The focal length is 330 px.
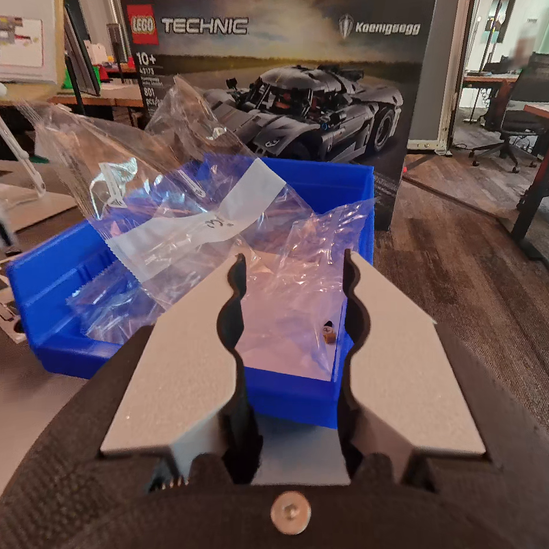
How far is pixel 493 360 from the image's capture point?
120.1 centimetres

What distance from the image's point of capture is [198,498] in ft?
0.165

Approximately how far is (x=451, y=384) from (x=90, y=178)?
277 millimetres

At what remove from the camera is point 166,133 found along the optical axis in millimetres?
360

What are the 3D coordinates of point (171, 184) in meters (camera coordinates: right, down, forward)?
(-0.093, -0.082, 0.311)

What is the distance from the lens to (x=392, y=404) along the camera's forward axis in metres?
0.068

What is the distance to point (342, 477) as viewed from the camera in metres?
0.192

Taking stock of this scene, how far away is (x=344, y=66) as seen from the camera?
38.1 cm

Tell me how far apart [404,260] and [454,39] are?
4.637 feet

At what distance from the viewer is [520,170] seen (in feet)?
10.638

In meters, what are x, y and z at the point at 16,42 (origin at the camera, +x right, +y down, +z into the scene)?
(-0.316, -0.285, 0.437)

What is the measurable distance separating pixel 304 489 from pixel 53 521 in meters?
0.040

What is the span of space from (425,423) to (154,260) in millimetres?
226

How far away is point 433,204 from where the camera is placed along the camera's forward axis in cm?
255.0

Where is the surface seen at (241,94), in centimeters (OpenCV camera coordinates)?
(-4.1, -23.5, 44.3)

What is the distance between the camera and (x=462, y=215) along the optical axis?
235.9 centimetres
